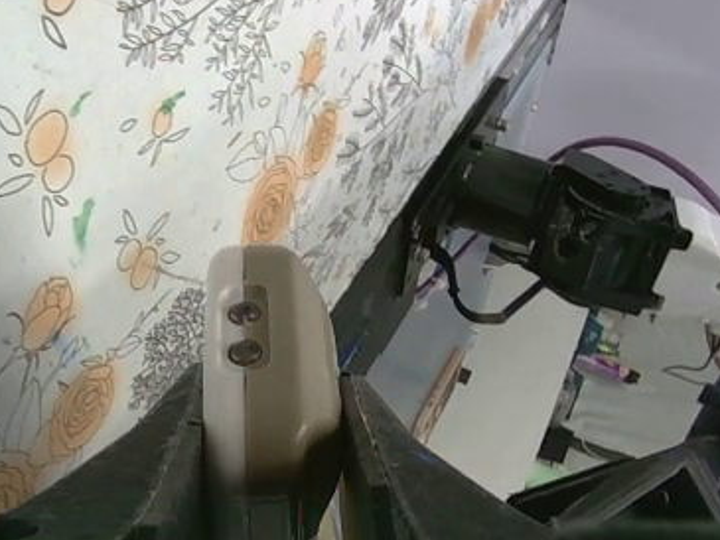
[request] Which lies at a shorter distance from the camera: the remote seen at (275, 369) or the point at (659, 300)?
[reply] The remote seen at (275, 369).
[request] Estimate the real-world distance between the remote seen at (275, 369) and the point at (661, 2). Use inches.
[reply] Roughly 27.7 inches.
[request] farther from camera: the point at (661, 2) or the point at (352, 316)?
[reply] The point at (661, 2).
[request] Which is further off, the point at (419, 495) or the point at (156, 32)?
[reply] The point at (156, 32).
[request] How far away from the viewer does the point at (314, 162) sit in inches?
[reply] Roughly 12.2 inches.
